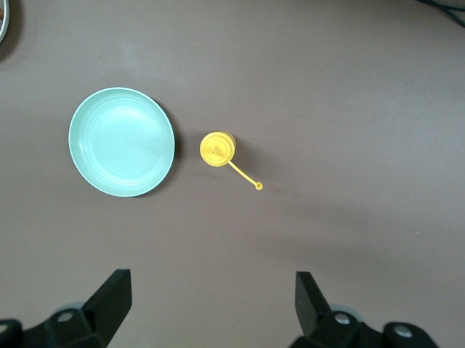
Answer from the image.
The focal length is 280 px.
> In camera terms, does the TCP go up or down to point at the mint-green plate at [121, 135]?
up
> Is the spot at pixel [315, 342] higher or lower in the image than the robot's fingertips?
lower
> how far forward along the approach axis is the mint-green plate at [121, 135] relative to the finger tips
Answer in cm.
37.7 cm
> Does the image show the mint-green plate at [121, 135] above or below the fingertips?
above
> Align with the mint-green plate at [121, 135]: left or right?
left
